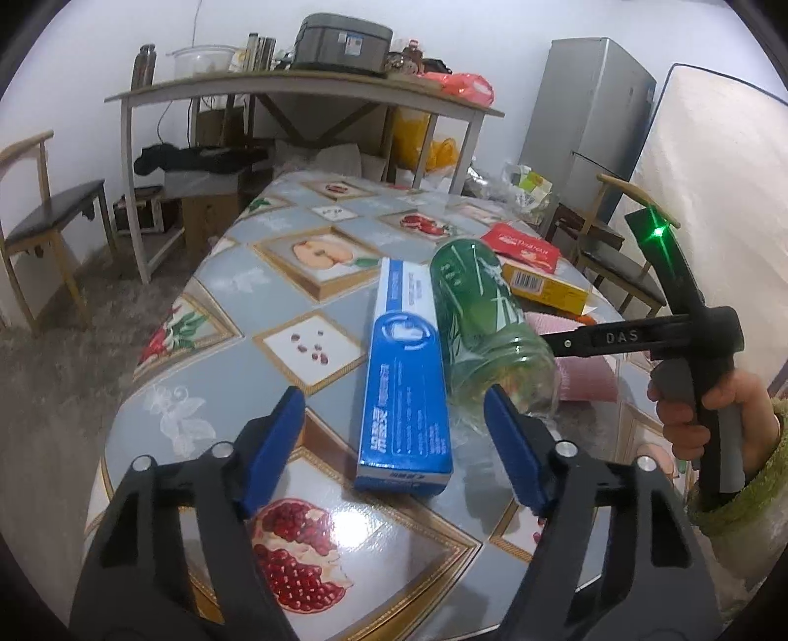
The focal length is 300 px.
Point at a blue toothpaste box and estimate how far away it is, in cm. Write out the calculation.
Location: (404, 374)
Edge pixels: (366, 373), (444, 381)
Size in pixels = √((444 - 366)² + (381 - 373)²) = 78 px
True size ≈ 4.6 cm
Distance from the camera = focal length · true size / size in pixels = 300 · 4.6 / 78 = 17.7 cm
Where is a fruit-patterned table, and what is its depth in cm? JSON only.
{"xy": [221, 296], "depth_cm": 23.4}
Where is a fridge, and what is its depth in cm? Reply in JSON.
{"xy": [586, 108], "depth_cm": 121.9}
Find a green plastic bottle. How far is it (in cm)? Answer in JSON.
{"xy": [487, 325], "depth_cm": 18.6}
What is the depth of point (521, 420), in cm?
9.2
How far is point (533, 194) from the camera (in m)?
1.654
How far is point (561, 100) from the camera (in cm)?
140.7
